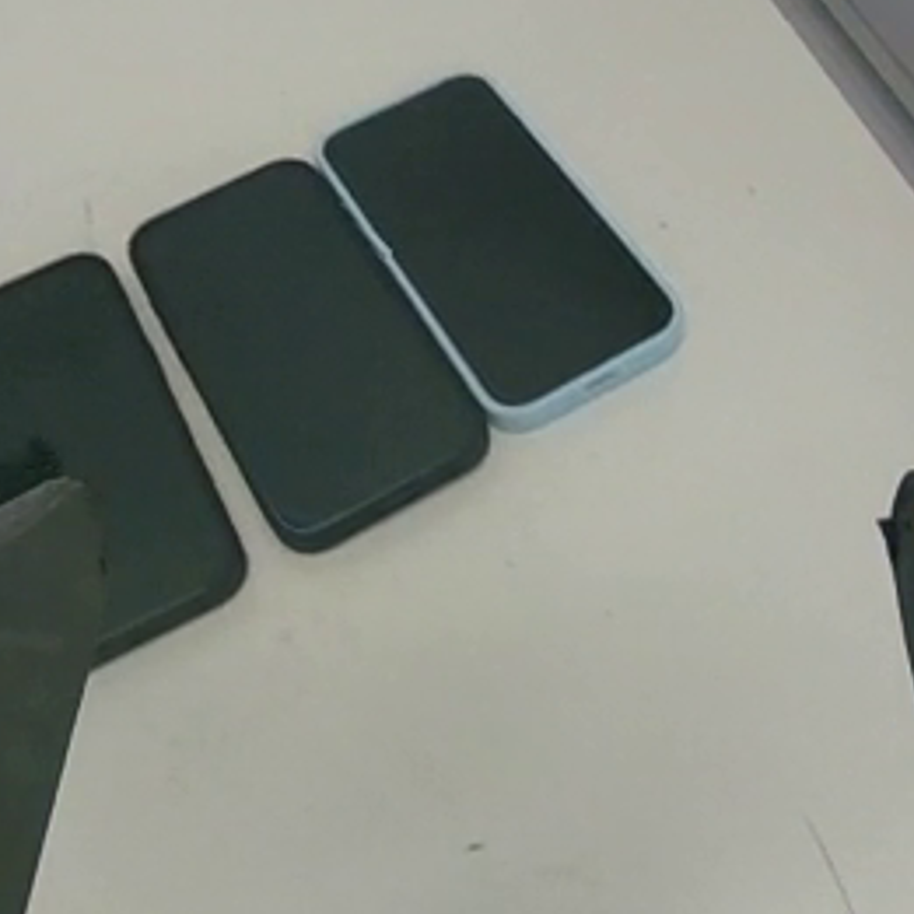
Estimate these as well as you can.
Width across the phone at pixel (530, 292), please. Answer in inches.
2.8 in
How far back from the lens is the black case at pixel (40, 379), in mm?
456 mm
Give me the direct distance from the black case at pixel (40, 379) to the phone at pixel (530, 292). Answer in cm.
16.6 cm
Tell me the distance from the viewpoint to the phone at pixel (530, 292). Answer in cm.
45.7 cm
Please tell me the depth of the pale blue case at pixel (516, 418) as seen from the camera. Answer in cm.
43.4 cm
